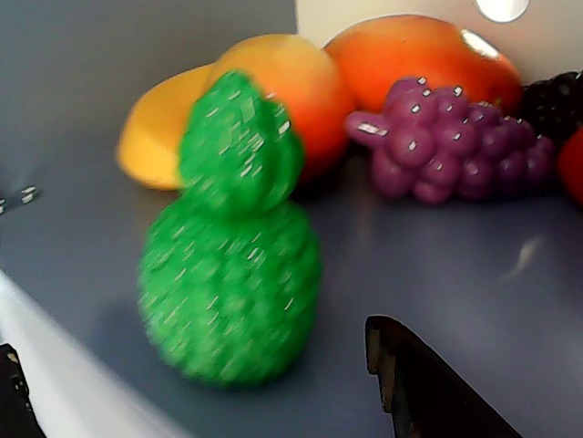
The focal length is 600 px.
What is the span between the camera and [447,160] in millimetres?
236

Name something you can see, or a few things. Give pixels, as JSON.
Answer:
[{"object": "pineapple", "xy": [232, 246]}, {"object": "orange fruit", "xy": [411, 54]}, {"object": "mango", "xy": [274, 92]}]
